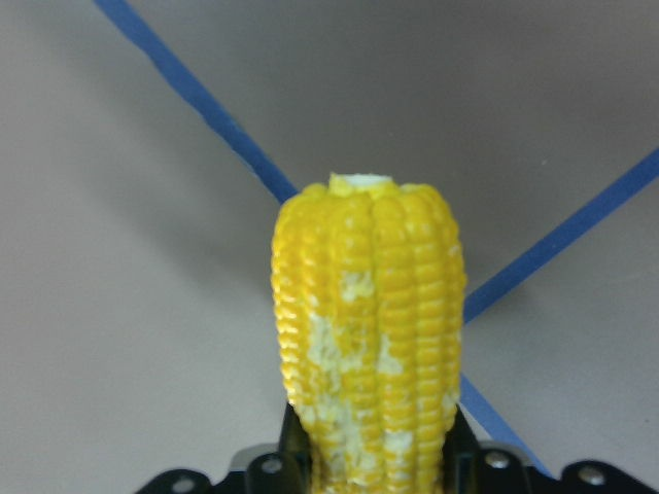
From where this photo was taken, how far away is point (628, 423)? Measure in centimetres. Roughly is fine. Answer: roughly 22 centimetres
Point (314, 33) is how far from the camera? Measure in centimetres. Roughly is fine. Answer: roughly 19 centimetres
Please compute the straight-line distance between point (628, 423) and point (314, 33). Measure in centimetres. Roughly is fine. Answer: roughly 22 centimetres
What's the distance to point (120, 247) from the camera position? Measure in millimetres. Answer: roughly 216 millimetres
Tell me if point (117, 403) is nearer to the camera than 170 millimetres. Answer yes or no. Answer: no
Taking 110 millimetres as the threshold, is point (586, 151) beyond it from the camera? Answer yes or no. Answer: yes
